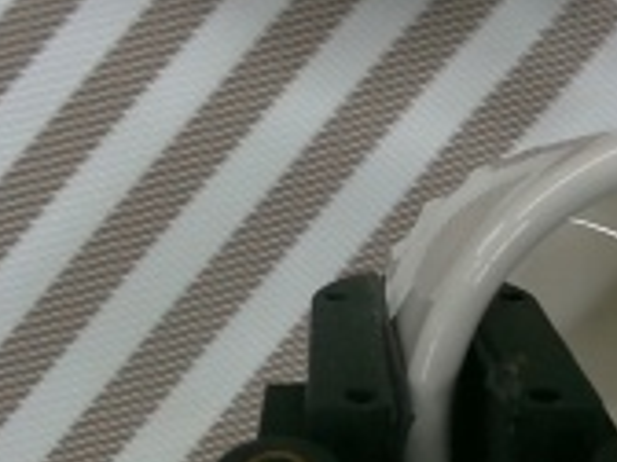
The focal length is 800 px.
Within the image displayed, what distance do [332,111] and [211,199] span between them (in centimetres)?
3.2

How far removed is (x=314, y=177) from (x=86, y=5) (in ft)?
0.20

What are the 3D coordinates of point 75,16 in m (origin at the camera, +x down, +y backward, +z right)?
(-0.046, -0.175, -0.050)

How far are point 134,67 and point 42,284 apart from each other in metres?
0.05

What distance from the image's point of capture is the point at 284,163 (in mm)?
172

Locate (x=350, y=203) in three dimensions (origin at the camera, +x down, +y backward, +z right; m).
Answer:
(-0.006, -0.171, 0.009)

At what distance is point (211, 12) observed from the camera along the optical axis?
17.5cm

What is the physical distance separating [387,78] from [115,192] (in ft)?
0.21

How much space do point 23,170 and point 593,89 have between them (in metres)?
0.12

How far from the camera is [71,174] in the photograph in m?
0.17

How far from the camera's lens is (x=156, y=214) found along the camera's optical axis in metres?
0.17

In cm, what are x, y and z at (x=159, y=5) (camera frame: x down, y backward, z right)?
(-4.8, -17.5, -3.2)

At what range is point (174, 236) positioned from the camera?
0.17 m

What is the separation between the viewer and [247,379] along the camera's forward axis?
0.552ft

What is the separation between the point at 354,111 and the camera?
0.17 meters

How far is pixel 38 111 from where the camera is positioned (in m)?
0.17

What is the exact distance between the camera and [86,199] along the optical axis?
172 millimetres

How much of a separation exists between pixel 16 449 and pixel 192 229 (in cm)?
6.0
